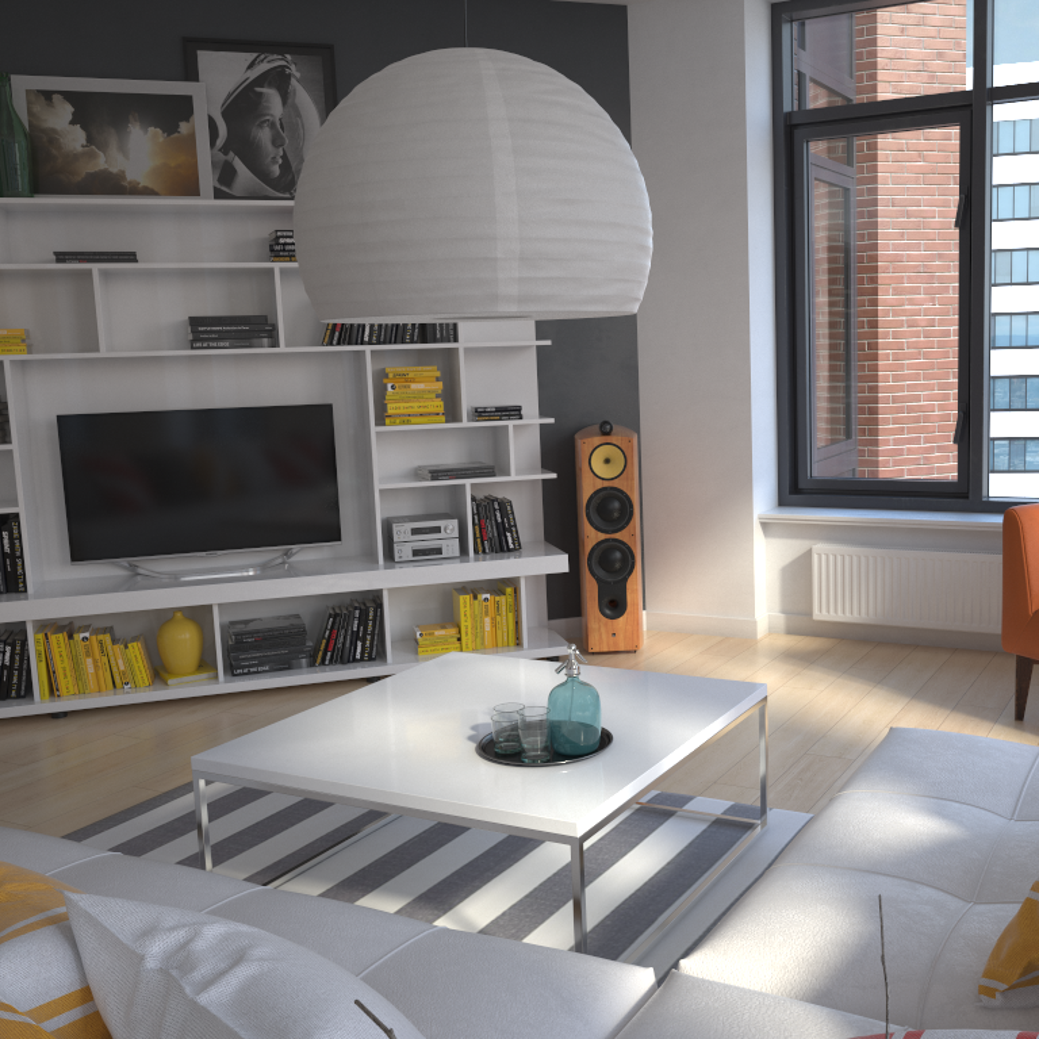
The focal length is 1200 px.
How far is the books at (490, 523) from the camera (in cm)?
551.9
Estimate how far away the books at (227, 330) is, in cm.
510.6
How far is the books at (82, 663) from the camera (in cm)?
494.5
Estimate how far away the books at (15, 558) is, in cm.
493.8
